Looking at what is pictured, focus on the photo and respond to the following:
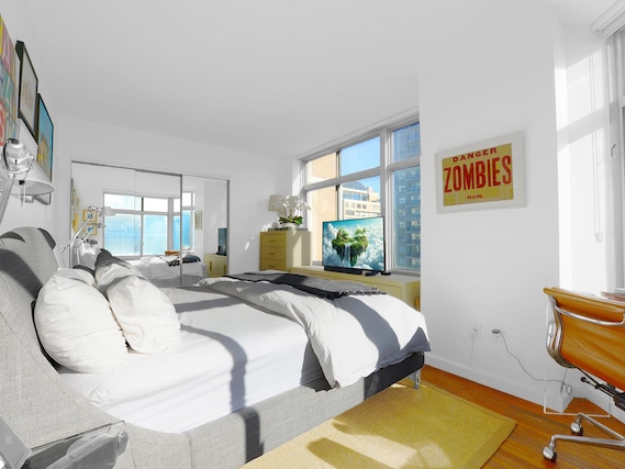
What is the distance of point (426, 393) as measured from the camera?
2308 millimetres

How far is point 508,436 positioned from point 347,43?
2.86m

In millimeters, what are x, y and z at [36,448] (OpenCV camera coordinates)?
(-686, 532, 769)

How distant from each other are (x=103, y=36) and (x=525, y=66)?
311 centimetres

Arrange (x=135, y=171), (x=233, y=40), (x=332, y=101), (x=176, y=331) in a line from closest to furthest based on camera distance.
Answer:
(x=176, y=331) → (x=233, y=40) → (x=332, y=101) → (x=135, y=171)

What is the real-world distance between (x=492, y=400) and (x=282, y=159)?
4647 mm

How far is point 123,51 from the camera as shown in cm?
252

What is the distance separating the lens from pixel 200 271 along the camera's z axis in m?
4.86

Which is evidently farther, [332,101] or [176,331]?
[332,101]

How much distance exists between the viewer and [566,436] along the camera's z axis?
5.37ft

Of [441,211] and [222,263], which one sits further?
[222,263]

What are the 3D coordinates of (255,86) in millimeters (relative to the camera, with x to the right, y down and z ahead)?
(-570, -1472, 3131)

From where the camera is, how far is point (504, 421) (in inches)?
77.6

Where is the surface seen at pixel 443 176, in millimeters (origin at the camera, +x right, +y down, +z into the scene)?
(1122, -504, 2774)

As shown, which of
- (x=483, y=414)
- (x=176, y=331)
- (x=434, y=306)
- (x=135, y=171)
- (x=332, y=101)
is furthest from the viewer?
(x=135, y=171)

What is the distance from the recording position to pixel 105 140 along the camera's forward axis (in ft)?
13.2

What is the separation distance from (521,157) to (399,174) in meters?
1.77

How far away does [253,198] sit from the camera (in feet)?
17.7

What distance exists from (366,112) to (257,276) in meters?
2.38

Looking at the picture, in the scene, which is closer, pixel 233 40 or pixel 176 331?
pixel 176 331

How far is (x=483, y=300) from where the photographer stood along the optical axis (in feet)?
8.29

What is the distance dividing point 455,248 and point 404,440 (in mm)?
1560

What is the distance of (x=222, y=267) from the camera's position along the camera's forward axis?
5.02 metres
